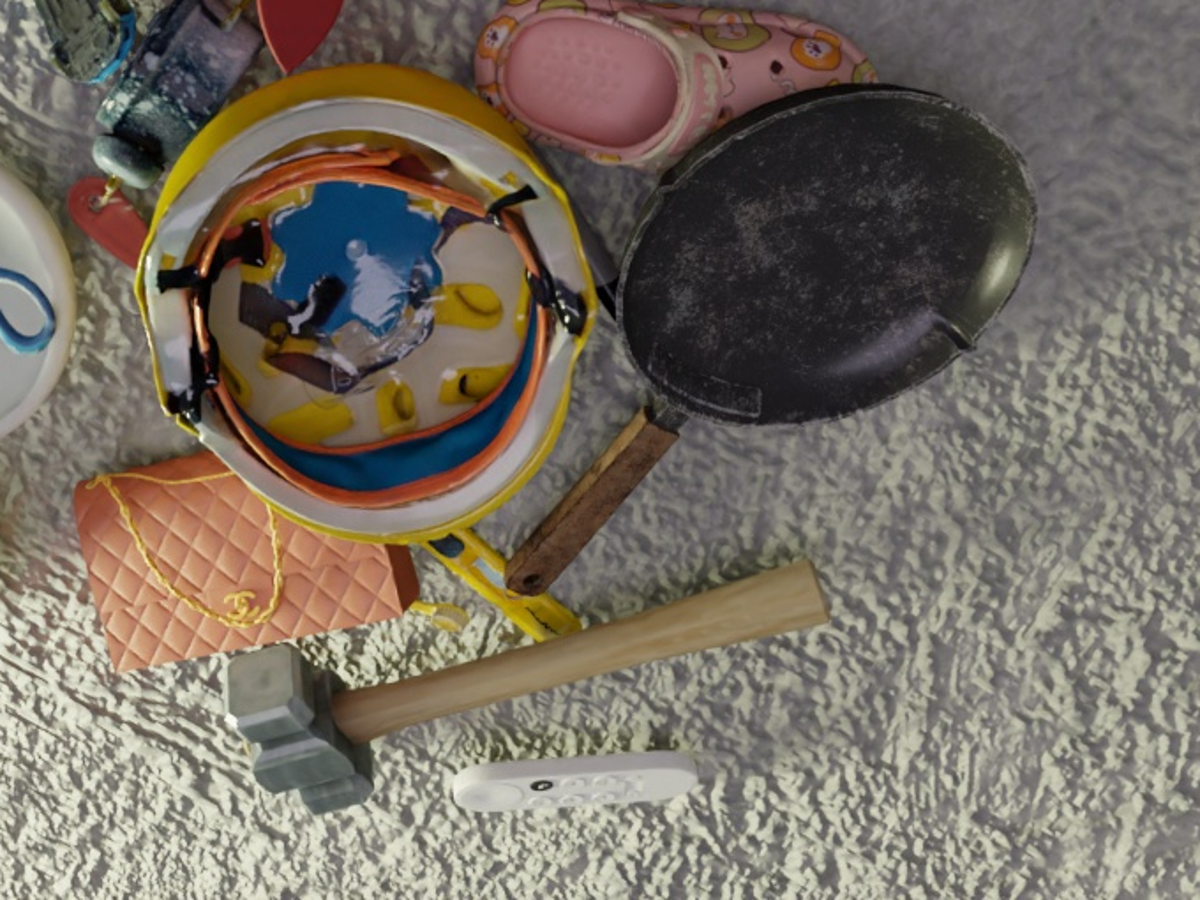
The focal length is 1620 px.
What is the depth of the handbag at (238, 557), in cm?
88.6
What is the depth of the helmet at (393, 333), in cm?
79.8
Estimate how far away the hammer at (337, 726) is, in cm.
87.3
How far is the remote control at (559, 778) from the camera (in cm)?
90.8
